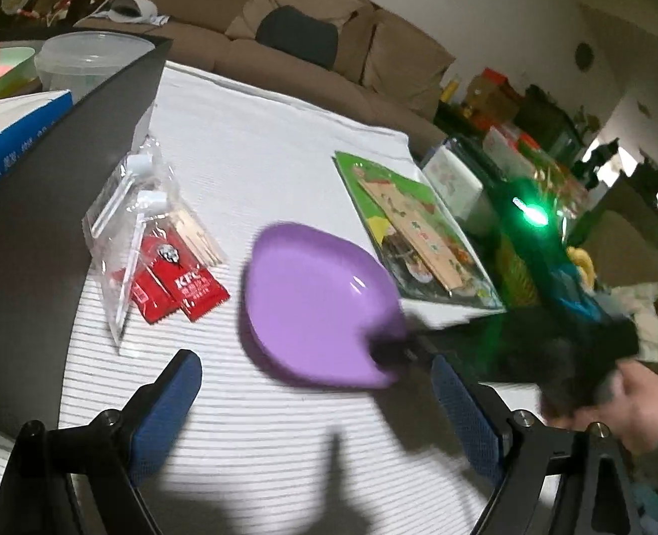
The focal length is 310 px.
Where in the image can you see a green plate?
(19, 72)

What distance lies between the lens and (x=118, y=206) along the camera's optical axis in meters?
0.171

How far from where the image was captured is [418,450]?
0.186m

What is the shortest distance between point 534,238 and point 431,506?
18.3cm

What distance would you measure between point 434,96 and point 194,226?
1801 mm

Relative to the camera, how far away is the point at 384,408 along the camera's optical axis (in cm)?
20.0

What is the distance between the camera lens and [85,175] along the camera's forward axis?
0.115 m

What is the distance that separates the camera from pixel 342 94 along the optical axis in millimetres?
1045

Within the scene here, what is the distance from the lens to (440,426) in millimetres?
208

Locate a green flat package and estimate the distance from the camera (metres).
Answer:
(418, 229), 0.409 metres

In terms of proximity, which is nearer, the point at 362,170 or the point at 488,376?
the point at 488,376

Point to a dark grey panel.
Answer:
(32, 204)

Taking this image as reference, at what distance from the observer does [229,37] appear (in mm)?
1069

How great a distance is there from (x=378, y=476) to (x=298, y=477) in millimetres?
54

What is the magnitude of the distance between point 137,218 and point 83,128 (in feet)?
0.309

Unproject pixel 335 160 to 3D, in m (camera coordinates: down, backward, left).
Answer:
(-0.165, -0.456, -0.011)

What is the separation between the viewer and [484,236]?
547 millimetres

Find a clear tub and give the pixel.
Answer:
(87, 59)

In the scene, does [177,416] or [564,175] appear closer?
[177,416]

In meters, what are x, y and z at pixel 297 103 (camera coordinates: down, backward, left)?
(-0.329, -0.554, 0.060)

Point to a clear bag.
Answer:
(150, 238)

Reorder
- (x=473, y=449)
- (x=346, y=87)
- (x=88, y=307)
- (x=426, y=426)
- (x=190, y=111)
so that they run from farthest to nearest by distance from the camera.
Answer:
(x=346, y=87) > (x=190, y=111) > (x=426, y=426) > (x=88, y=307) > (x=473, y=449)

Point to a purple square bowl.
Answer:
(318, 306)
